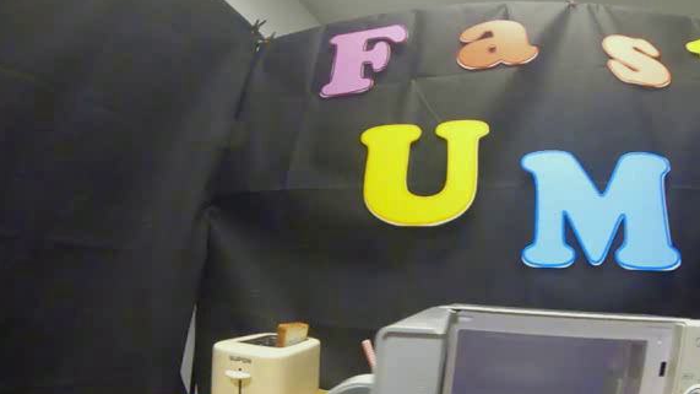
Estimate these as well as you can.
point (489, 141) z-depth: 90.9 cm
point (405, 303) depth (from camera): 84.1 cm
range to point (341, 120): 110.3 cm
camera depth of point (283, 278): 97.4 cm
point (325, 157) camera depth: 105.9 cm
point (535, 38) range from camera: 101.2 cm
